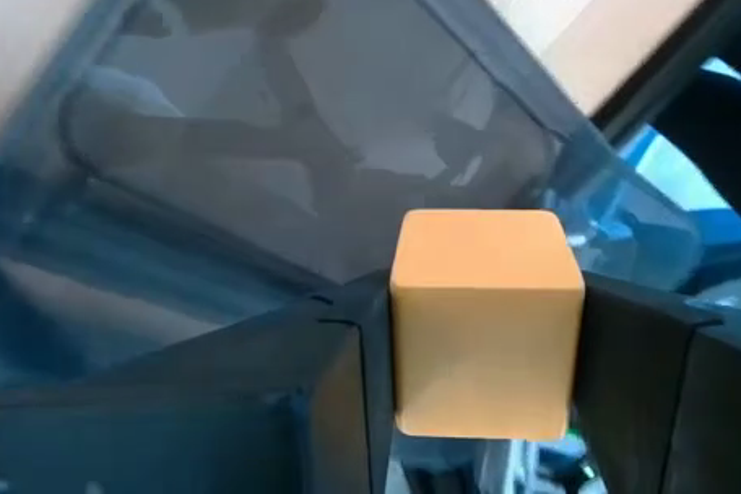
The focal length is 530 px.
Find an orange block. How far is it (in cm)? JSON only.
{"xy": [488, 317], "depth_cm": 8.7}
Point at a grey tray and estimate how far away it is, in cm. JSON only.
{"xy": [278, 90], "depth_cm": 20.4}
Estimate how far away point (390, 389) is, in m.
0.088
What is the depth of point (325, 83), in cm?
21.1
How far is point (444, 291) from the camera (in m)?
0.085
